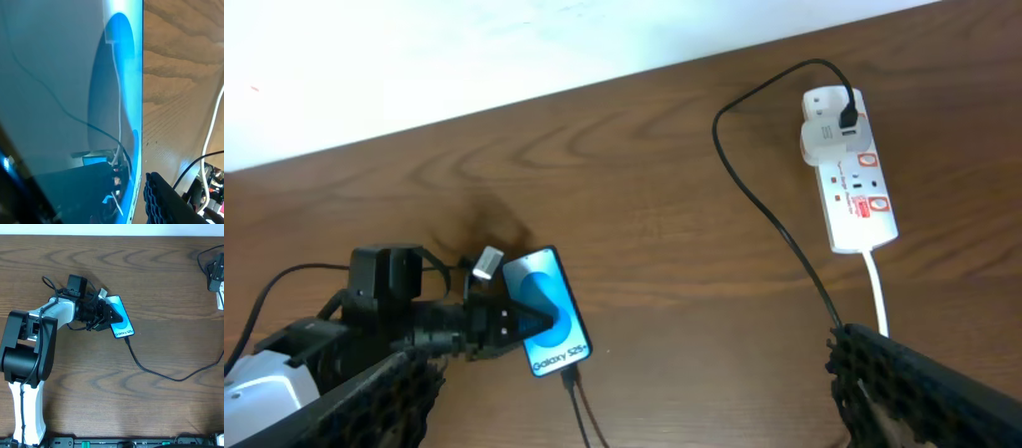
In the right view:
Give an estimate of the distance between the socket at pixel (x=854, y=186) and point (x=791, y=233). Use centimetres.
8.4 cm
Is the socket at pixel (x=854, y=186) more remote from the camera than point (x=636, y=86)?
no
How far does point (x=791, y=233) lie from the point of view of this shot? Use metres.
0.481 m
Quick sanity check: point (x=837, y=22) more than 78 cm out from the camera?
no
